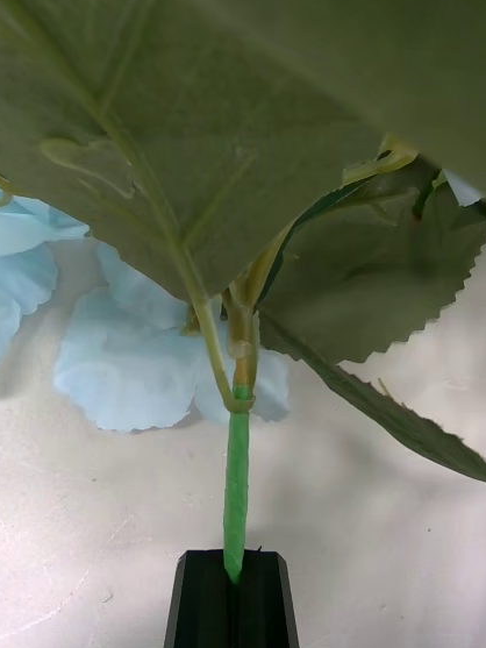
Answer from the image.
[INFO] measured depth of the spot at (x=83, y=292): 121 millimetres.
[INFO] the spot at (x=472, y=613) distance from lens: 137 millimetres.
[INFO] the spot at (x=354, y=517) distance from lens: 132 millimetres.
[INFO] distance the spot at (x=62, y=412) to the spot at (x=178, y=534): 46 millimetres.
